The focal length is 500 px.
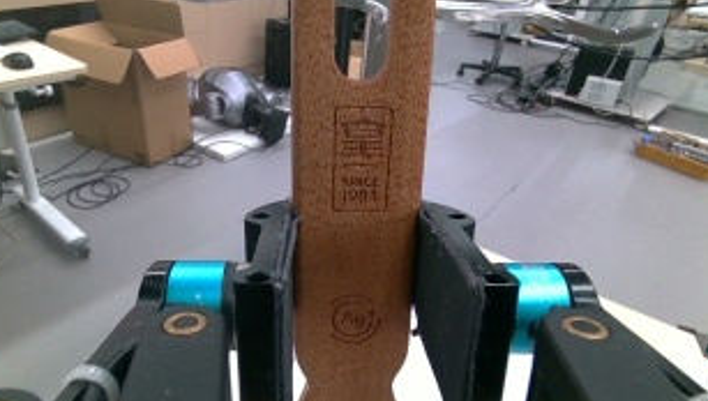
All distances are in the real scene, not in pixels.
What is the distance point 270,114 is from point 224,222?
77.9cm

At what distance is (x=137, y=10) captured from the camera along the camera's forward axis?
2243 mm

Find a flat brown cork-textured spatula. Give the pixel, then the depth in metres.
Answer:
(358, 173), 0.092 metres

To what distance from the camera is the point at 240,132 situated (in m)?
2.591

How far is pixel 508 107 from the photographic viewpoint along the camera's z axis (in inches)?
139.14

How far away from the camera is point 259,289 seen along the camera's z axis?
0.072m

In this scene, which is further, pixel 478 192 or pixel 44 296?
pixel 478 192

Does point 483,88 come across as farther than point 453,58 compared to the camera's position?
No

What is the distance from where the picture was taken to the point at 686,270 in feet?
6.413

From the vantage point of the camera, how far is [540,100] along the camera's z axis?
3669 mm

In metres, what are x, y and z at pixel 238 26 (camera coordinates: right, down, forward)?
(-0.729, -1.092, 3.125)

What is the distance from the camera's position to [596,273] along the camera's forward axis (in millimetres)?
1882

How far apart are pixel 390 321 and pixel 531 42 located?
5787mm

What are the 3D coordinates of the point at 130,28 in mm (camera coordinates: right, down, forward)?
(-1056, -811, 2296)

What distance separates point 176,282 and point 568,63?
406.8 cm

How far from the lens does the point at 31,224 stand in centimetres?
173.6

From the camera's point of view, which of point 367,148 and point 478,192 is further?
point 478,192

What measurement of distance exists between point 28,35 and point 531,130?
268.1cm
